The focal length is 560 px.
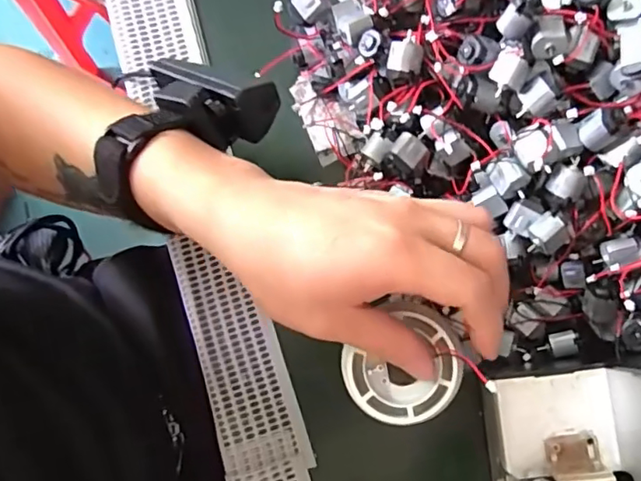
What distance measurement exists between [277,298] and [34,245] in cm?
35.7

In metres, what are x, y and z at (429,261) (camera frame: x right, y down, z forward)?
(0.046, 0.009, 0.234)

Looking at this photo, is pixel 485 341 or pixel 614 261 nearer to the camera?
pixel 485 341

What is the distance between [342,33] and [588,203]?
0.179 meters

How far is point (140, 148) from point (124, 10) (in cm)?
22.1

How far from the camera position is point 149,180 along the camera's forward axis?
281mm

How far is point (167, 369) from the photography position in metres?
0.462

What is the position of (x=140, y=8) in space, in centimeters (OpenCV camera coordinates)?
(-13.6, -17.8, 45.4)

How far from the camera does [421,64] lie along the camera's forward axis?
12.97 inches

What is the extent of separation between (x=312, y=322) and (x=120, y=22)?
13.06 inches

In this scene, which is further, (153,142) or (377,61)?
(377,61)

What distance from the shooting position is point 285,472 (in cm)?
35.3

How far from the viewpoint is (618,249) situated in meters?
0.292

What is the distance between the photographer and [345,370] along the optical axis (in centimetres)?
28.2

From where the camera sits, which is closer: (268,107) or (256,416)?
(268,107)

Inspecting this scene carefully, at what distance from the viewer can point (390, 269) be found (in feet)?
0.759

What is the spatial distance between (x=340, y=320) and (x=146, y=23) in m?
0.330

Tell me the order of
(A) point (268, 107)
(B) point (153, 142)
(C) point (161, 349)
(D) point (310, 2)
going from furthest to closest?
(C) point (161, 349) → (D) point (310, 2) → (A) point (268, 107) → (B) point (153, 142)

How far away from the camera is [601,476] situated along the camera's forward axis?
0.237 meters

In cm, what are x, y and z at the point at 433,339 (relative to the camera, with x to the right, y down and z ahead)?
(5.7, 5.0, 27.5)

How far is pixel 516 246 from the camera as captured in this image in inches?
12.72

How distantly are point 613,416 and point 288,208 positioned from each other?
18.5cm

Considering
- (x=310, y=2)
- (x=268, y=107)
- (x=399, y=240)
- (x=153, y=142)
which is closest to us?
(x=399, y=240)
